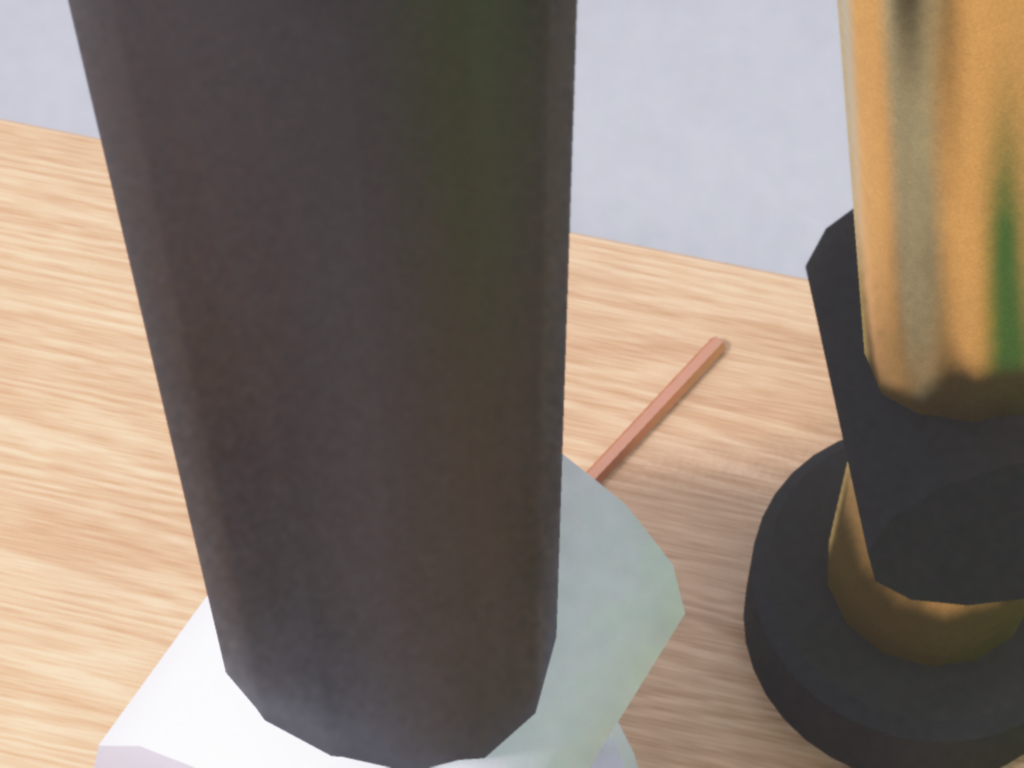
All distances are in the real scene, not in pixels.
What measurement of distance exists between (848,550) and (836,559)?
0.013 m

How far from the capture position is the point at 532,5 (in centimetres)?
32.4

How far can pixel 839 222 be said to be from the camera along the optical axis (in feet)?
1.887

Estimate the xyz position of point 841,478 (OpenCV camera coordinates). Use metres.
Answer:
(0.085, 0.024, 0.667)

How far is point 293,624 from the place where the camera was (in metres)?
0.451

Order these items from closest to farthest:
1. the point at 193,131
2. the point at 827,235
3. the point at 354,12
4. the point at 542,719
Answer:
the point at 354,12, the point at 193,131, the point at 542,719, the point at 827,235

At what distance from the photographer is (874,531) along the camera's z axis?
55.0cm

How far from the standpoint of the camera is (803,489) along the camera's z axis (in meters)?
0.665

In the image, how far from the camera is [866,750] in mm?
647

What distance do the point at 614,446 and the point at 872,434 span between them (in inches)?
6.41

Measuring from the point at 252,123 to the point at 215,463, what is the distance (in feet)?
0.335

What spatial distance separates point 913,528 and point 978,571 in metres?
0.031

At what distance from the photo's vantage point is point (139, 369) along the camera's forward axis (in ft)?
2.377

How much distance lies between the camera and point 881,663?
640 mm

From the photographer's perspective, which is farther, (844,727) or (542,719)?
(844,727)

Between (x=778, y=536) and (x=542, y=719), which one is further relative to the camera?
(x=778, y=536)

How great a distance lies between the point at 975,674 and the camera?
0.639m

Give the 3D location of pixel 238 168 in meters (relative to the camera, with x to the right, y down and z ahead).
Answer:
(-0.035, -0.028, 0.330)

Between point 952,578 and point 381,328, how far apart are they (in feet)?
0.799

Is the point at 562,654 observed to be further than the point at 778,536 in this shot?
No

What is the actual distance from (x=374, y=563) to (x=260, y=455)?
0.035 m

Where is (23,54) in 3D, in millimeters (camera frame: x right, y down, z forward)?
(-371, -250, 1954)

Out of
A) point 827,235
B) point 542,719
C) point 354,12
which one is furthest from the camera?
point 827,235
